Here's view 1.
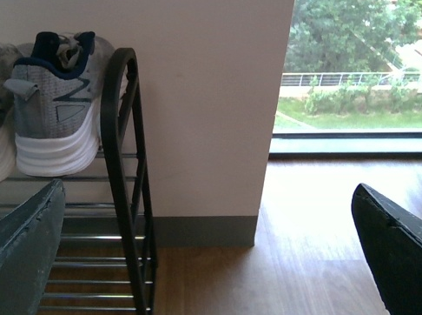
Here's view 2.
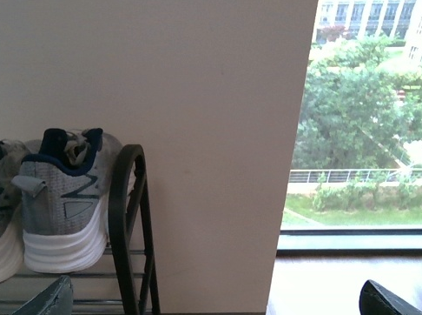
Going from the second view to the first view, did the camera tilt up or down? down
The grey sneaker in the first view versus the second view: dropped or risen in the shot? risen
